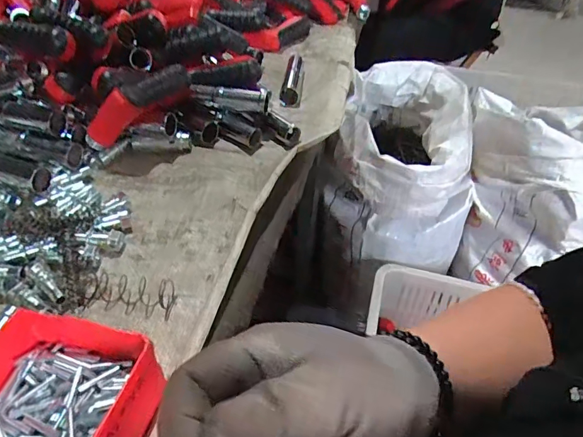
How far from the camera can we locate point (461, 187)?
841 mm

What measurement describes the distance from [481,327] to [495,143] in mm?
619

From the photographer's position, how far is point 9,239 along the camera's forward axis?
16.19 inches

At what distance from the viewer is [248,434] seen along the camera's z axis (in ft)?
0.502

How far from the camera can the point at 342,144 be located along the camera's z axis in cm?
77.2

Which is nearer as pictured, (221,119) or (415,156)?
(221,119)

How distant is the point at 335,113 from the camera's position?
0.609 meters

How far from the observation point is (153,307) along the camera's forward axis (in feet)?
1.226

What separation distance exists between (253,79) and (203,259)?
0.290 metres

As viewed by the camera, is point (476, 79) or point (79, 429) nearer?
point (79, 429)

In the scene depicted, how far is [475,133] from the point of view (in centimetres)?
86.9

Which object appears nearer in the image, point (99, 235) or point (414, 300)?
point (99, 235)

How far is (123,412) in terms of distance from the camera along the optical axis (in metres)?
0.266

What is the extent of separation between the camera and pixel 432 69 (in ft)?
3.313

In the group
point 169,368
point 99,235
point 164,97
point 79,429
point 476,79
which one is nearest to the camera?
point 79,429

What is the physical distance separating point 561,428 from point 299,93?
21.23 inches

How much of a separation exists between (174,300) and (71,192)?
0.186m

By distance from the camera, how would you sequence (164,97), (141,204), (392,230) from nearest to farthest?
(141,204), (164,97), (392,230)

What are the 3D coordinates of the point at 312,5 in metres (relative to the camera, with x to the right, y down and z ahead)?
(0.041, -0.420, 0.872)

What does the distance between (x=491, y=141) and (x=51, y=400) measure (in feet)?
2.697

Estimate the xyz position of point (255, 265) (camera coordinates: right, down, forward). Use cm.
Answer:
(-3.4, 4.5, 42.4)

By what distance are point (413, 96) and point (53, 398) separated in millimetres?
937

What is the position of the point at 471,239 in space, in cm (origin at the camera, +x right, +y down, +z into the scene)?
(40.3, 4.7, 99.5)
